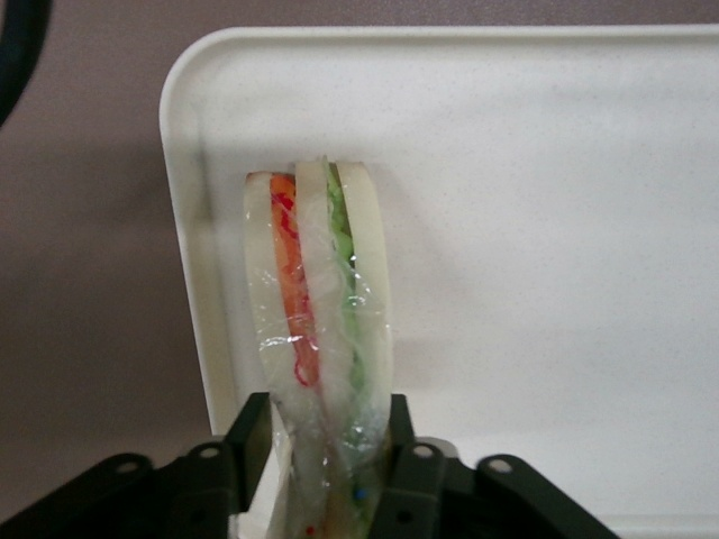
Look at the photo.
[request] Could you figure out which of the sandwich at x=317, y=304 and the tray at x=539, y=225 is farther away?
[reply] The tray
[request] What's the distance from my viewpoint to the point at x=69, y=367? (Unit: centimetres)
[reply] Approx. 21.4 centimetres
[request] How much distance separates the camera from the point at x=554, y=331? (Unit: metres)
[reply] Approx. 0.205 metres
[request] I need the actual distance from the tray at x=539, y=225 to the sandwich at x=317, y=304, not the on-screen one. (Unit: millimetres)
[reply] Approx. 108 millimetres
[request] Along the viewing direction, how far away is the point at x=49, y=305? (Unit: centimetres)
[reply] Approx. 20.2 centimetres
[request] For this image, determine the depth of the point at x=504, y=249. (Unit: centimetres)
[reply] Approx. 19.0 centimetres
